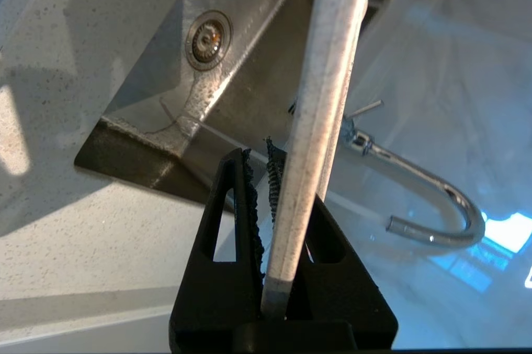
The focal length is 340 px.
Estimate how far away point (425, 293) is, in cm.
59.6
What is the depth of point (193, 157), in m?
0.75
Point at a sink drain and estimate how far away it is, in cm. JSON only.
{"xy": [208, 36], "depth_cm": 65.3}
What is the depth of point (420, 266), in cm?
60.7
